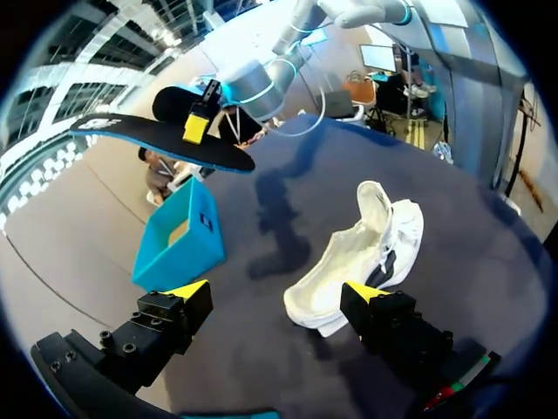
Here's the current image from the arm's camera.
Measured in 3D, the distance from the surface at (304, 146) to the surface at (217, 264) is 53.6 centimeters.
Measured in 3D, the distance from the surface at (312, 220) to the surface at (147, 207) is 246.4 centimeters.
Measured in 3D, the distance from the surface at (223, 229) to the surface at (132, 250) is 185.6 centimeters.
From the viewpoint of this photo, the surface at (223, 229) is 58.6 centimeters away.
The photo places the surface at (217, 264) at a depth of 49.1 centimeters.
Relative to the camera, the surface at (132, 250) is deeper than the surface at (304, 146) by 92.1 centimeters.
Relative to the camera, the surface at (312, 220) sits at a depth of 43.5 centimeters.
